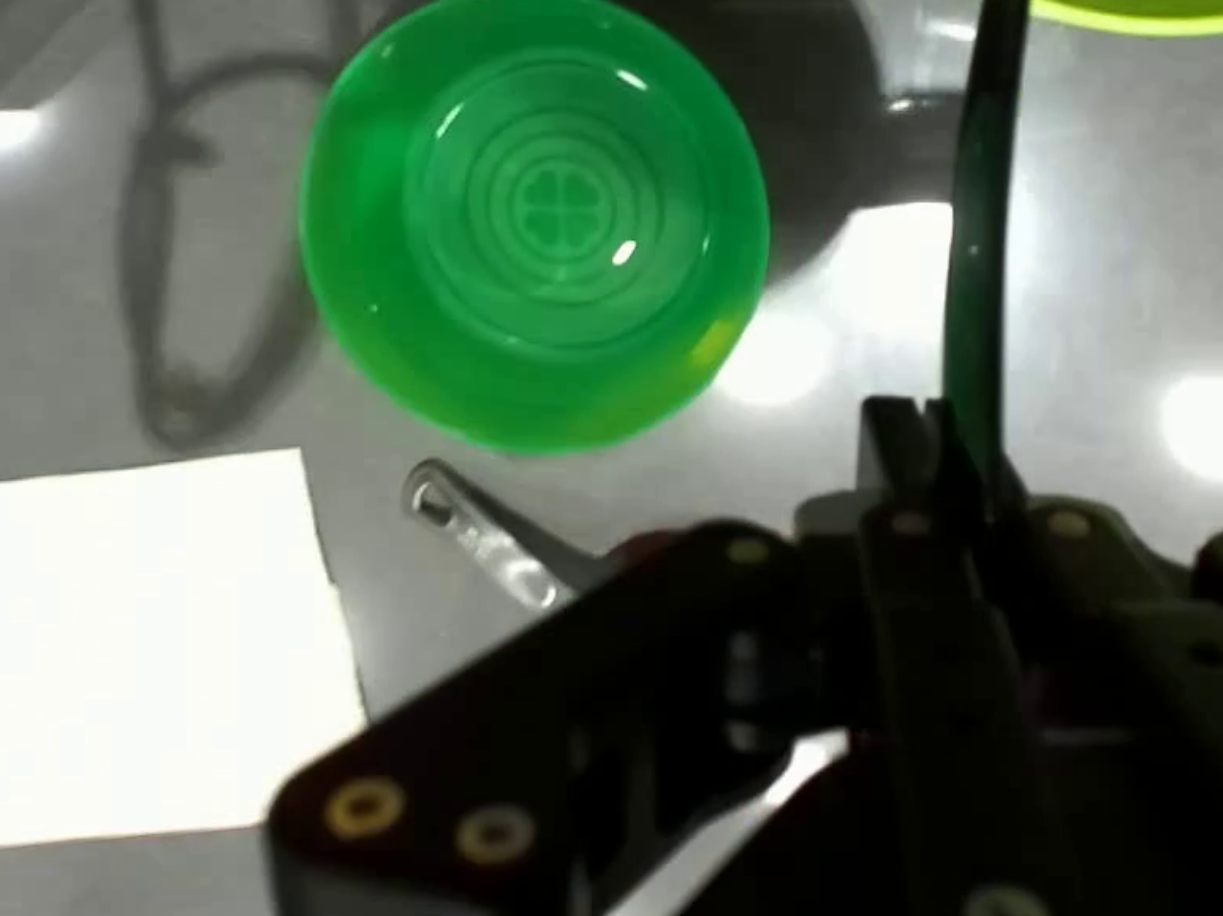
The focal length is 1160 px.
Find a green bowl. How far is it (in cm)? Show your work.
Position in the image: (371, 310)
Edges: (320, 112), (747, 326)
Size in the image = √((747 - 320)² + (326 - 112)²) = 478 px
Real size ≈ 11.9 cm
Depth = focal length · real size / size in the image = 1160 · 11.9 / 478 = 28.9 cm
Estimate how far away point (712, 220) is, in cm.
33.3
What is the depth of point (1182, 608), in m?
0.104
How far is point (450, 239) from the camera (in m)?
0.338
